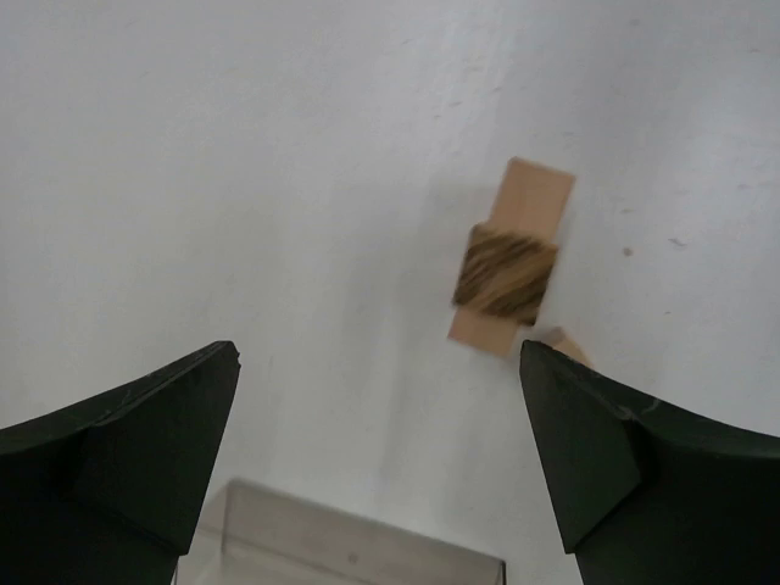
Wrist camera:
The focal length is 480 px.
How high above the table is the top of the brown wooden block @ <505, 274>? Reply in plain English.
Its top is 14.8 cm up.

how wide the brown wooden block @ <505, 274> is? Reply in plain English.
roughly 2.9 cm

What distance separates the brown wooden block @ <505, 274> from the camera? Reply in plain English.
16.4 cm or so.

